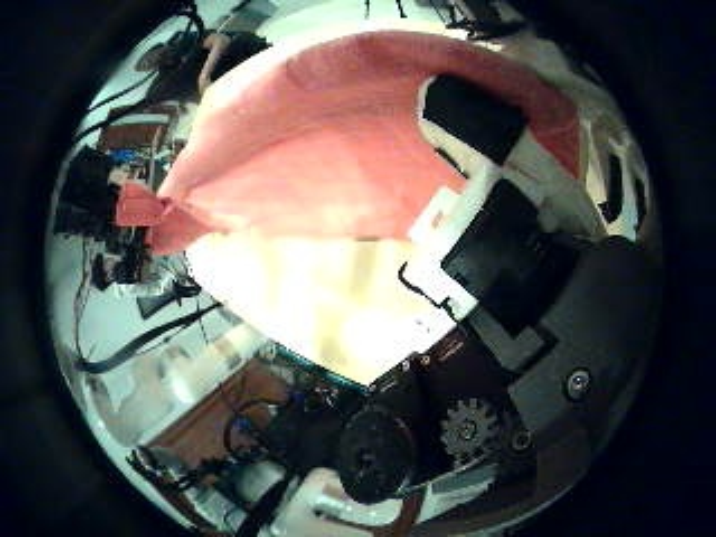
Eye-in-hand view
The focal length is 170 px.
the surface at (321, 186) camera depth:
21.7 cm
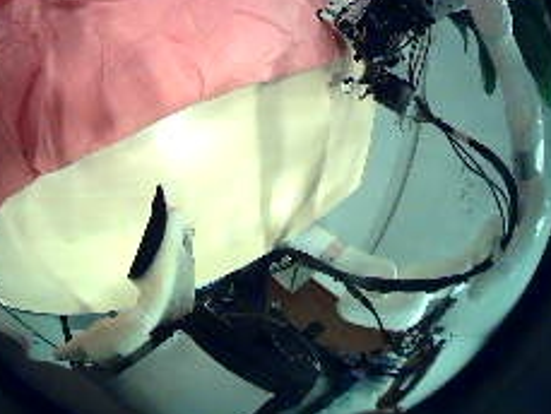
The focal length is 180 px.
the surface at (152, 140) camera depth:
15.5 cm
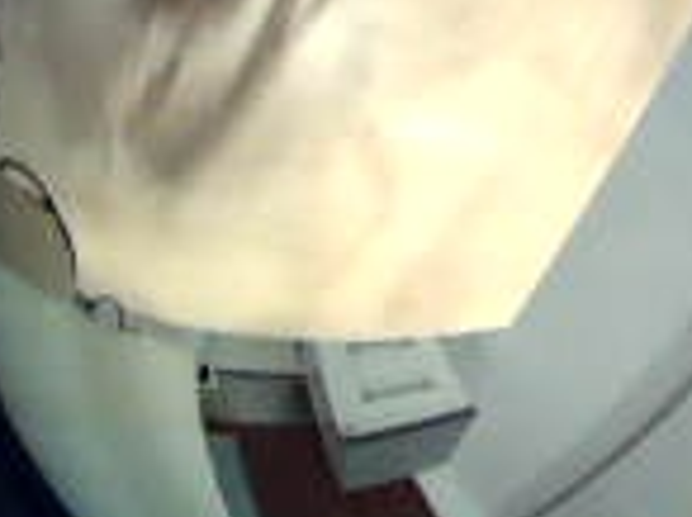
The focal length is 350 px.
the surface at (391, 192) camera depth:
22.9 cm
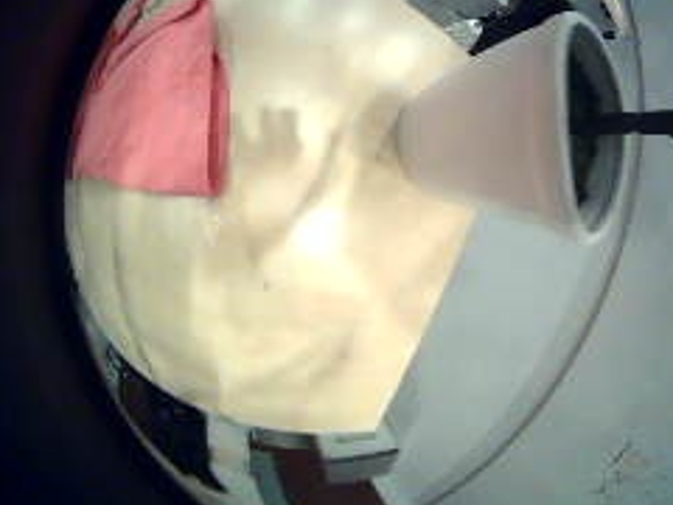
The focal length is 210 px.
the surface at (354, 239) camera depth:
27.7 cm
